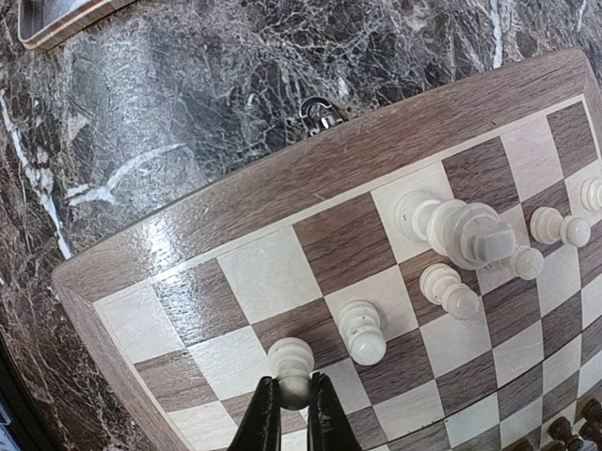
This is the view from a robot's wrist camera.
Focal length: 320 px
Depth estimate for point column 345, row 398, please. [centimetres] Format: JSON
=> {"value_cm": 12.6}
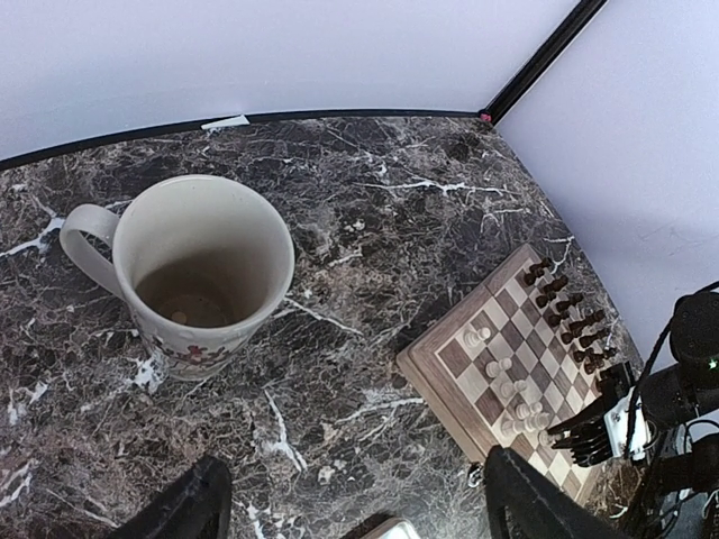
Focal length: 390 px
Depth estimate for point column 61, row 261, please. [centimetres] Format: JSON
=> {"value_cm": 26.5}
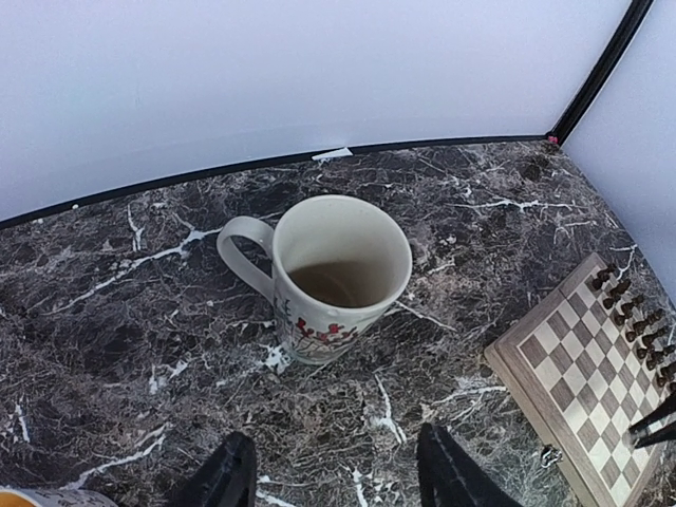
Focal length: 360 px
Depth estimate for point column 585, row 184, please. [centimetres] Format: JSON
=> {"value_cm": 60.8}
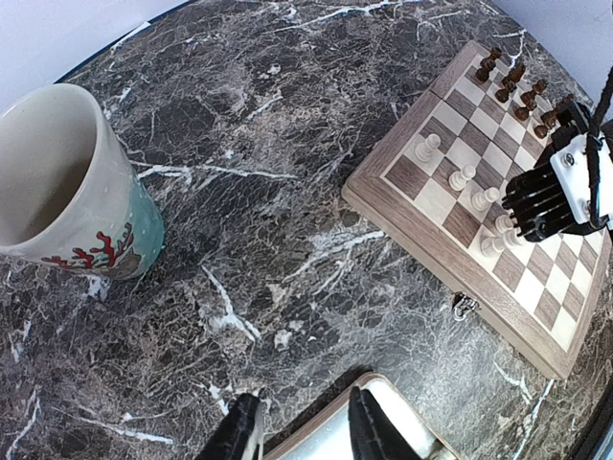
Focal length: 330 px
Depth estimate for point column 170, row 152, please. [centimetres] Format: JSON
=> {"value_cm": 27.5}
